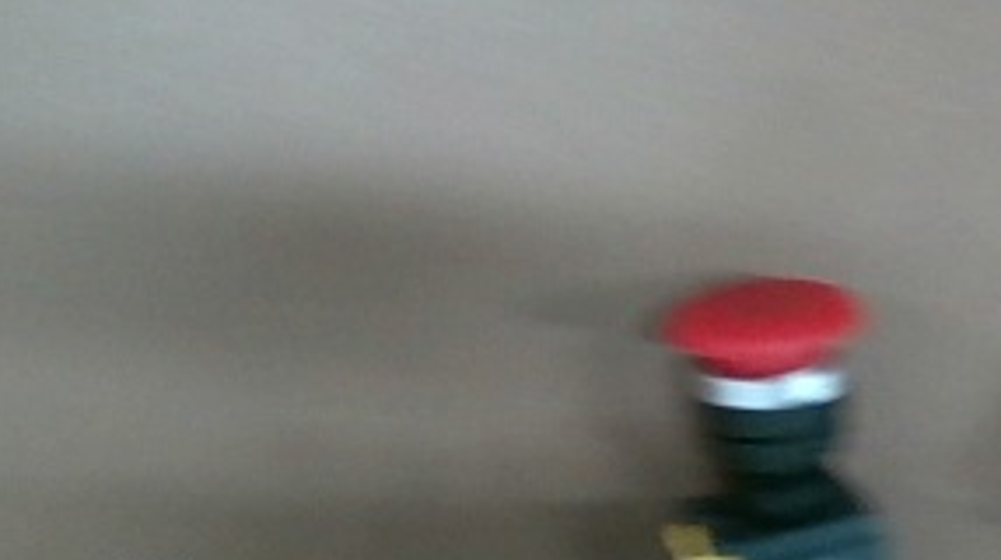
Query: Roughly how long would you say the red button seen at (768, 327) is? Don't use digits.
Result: forty-one millimetres
